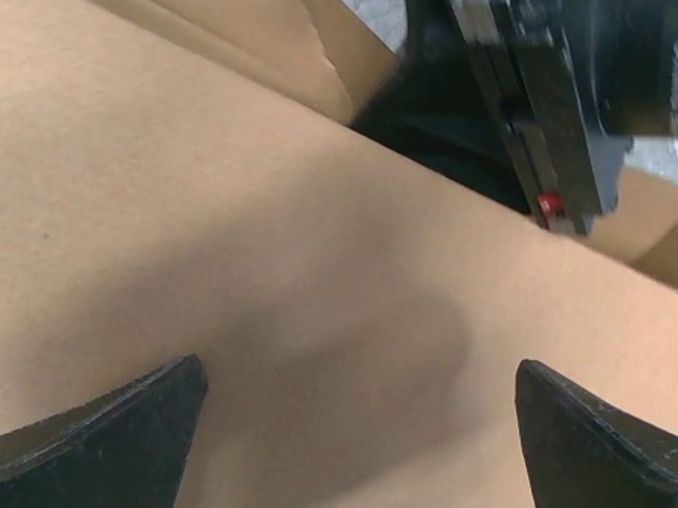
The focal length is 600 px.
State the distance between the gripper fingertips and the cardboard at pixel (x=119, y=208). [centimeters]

~6.7cm.

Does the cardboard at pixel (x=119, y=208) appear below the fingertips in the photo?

No.

